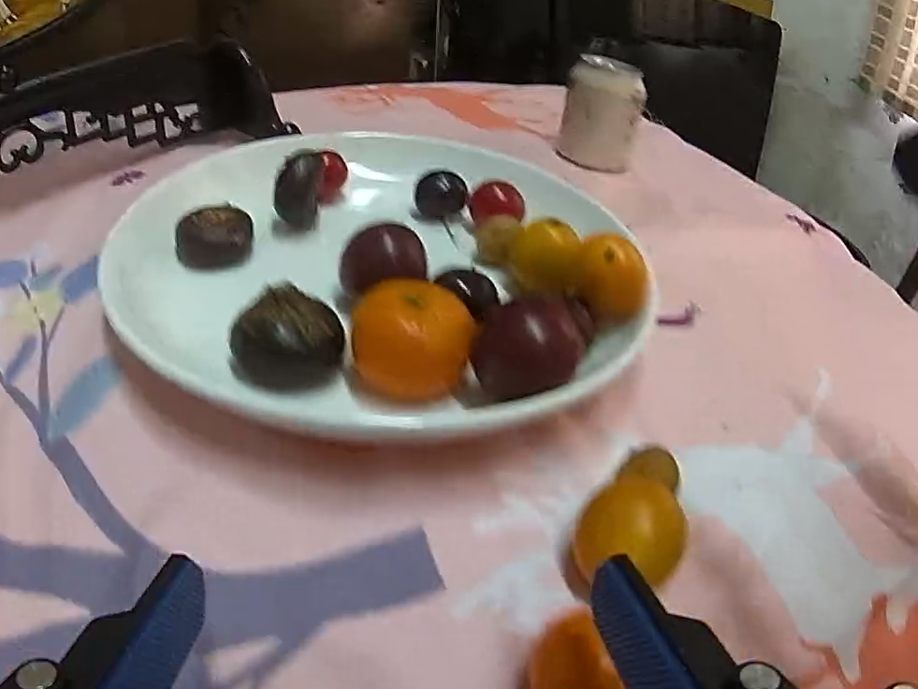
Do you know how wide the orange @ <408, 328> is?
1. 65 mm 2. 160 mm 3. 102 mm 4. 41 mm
4. 41 mm

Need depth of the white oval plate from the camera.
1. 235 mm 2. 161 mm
1. 235 mm

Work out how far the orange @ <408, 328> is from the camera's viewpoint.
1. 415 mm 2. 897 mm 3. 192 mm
3. 192 mm

